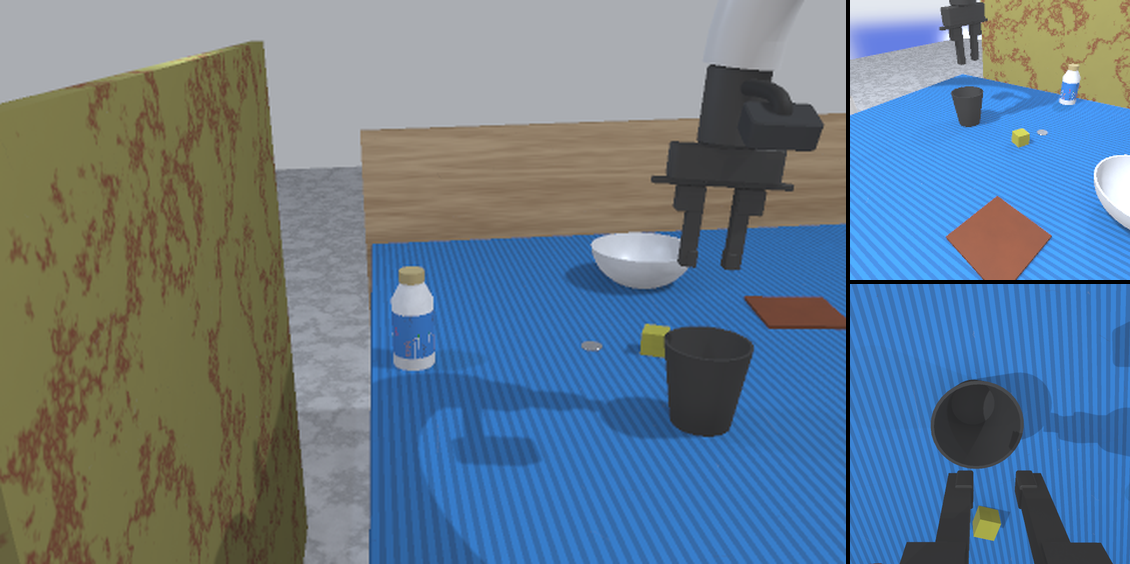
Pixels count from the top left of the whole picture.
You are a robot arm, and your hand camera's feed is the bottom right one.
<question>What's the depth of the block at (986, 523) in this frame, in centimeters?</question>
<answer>33</answer>
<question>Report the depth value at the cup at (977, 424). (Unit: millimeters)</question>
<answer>305</answer>
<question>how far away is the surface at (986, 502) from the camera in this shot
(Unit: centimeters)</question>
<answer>35</answer>
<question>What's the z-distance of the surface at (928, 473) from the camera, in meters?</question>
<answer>0.33</answer>
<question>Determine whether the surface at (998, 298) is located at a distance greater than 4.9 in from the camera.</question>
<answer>Yes</answer>
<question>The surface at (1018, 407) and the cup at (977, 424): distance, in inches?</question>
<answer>4</answer>
